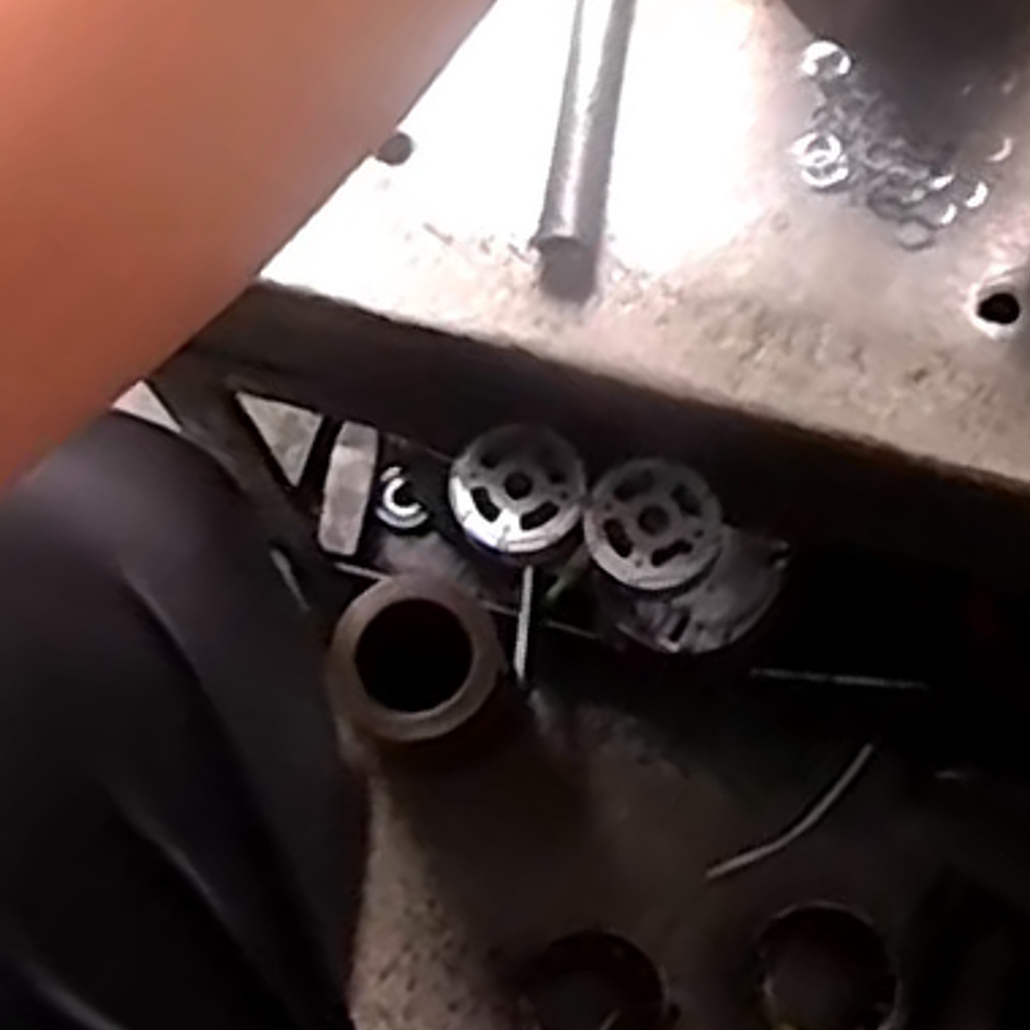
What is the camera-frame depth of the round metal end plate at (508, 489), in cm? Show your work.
Edges: (517, 426), (517, 568)
Physical size across the line of sight ≈ 5.4 cm
Size in the image = 568 − 426 = 142 px
Focal length ≈ 1550 px
Distance = focal length × physical size ÷ size in the image = 1550 × 5.4 ÷ 142 = 58.9 cm
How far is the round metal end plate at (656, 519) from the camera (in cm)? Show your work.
Edges: (582, 530), (728, 530)
Physical size across the line of sight ≈ 5.5 cm
Size in the image = 728 − 582 = 146 px
Distance = focal length × physical size ÷ size in the image = 1550 × 5.5 ÷ 146 = 58.4 cm
